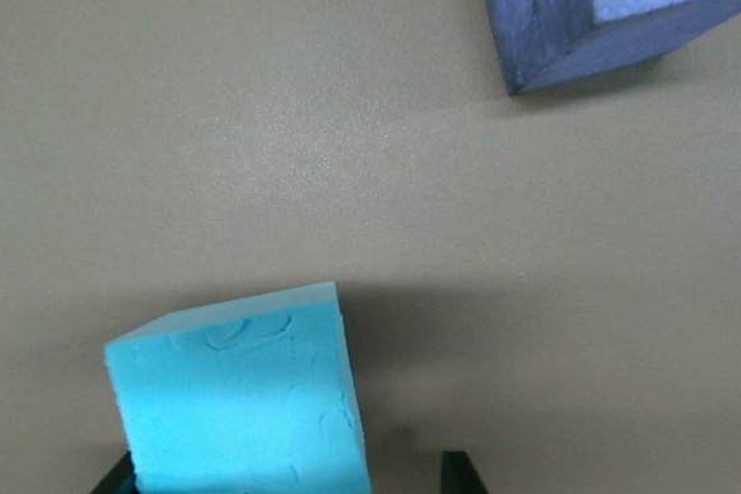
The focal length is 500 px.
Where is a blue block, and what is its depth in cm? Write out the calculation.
Location: (237, 397)
Endpoints: (129, 445), (355, 400)
Apparent span = √((355 − 129)² + (445 − 400)²) = 230 px
Physical span ≈ 5.8 cm
Distance = focal length × physical span / apparent span = 500 × 5.8 / 230 = 12.6 cm
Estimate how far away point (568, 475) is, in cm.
18.8
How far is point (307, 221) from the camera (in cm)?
17.9
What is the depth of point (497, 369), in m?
0.184
